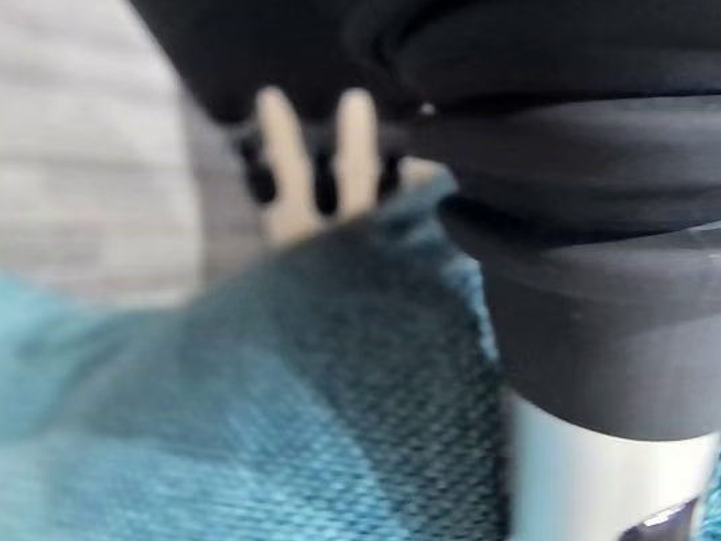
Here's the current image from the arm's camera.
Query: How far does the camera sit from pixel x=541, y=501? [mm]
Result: 77
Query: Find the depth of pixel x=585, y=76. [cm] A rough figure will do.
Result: 5
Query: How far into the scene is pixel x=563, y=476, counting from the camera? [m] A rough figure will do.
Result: 0.07
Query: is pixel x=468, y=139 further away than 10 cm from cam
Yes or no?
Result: no
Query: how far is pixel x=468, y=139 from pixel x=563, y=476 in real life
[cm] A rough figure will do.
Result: 6
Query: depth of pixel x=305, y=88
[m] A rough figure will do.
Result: 0.13
